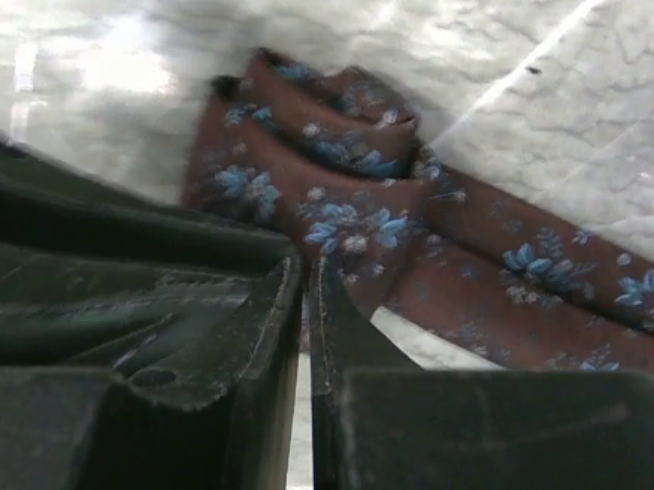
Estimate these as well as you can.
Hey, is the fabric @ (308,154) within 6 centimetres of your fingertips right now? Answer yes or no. Yes
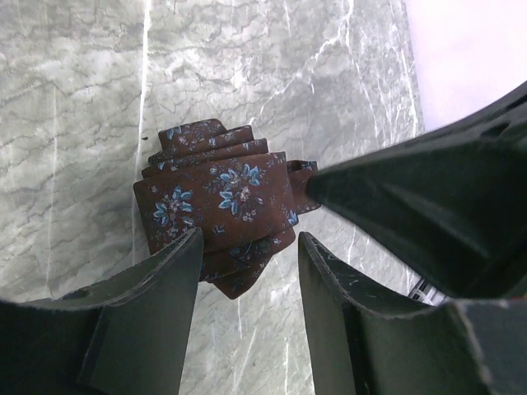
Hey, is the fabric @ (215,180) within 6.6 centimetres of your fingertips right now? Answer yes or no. Yes
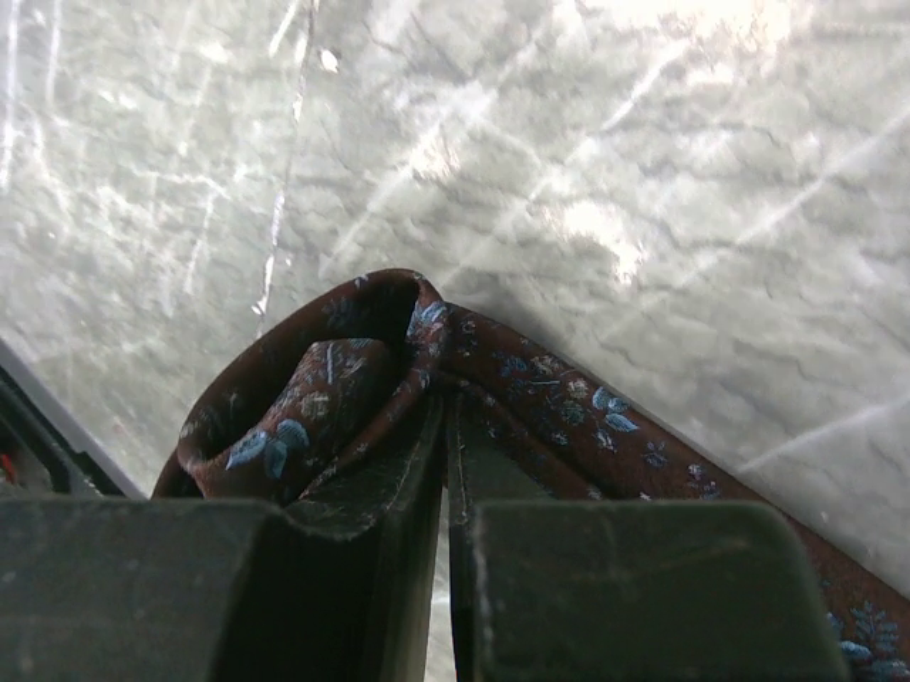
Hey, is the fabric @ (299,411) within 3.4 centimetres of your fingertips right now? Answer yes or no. No
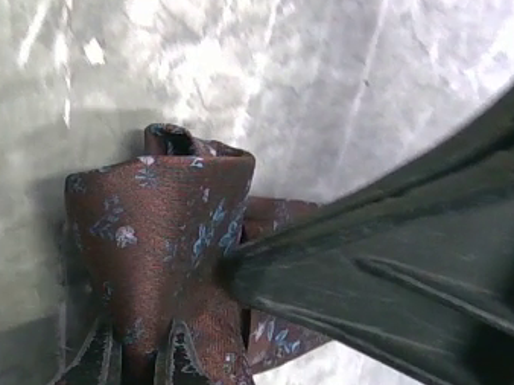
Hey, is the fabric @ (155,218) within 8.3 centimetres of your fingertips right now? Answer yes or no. Yes
